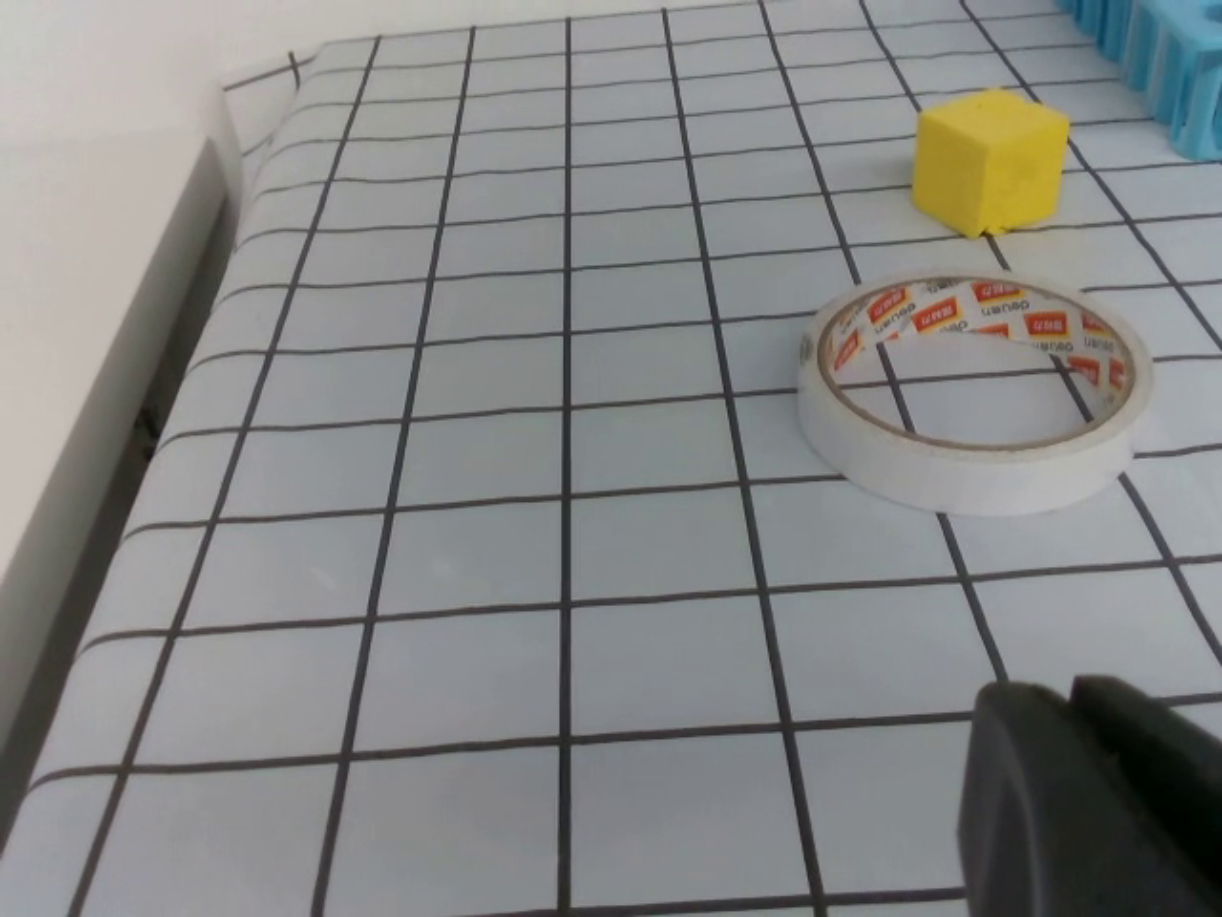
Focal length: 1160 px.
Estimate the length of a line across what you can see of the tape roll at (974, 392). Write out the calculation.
True span ≈ 9.3 cm
Opposite edges: (798, 367), (1138, 420)
Span in pixels = sqrt((1138 - 798)^2 + (420 - 367)^2) = 344 px
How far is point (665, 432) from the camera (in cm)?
35.6
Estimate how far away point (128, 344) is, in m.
0.525
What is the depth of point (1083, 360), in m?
0.359
